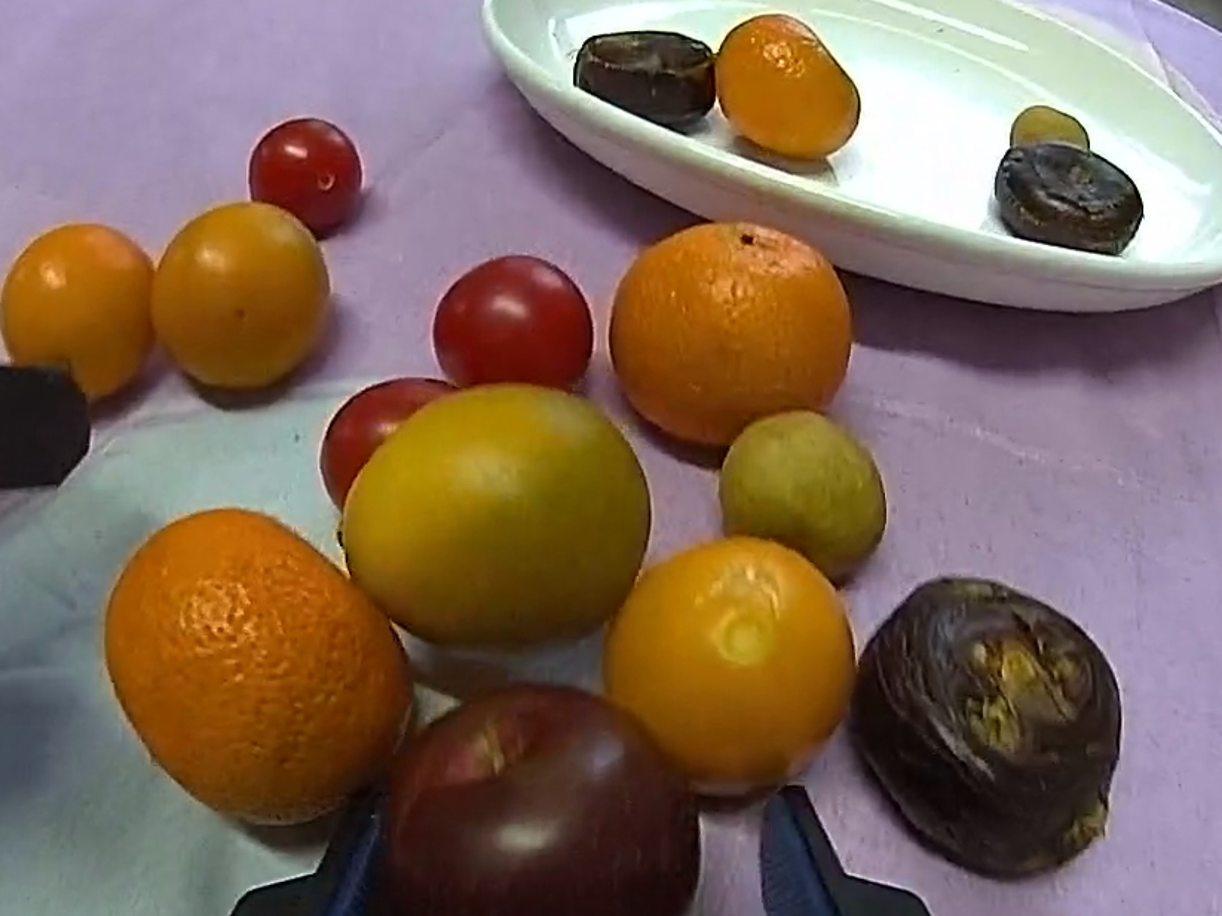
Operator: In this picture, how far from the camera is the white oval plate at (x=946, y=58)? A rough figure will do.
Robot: ~30 cm
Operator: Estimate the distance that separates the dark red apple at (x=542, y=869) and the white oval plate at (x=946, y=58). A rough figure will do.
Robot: ~35 cm
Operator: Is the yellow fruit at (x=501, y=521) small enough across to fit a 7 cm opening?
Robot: Yep
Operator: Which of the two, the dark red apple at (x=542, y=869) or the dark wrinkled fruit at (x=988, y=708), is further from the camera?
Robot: The dark wrinkled fruit
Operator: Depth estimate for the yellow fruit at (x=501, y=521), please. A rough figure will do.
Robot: ~11 cm
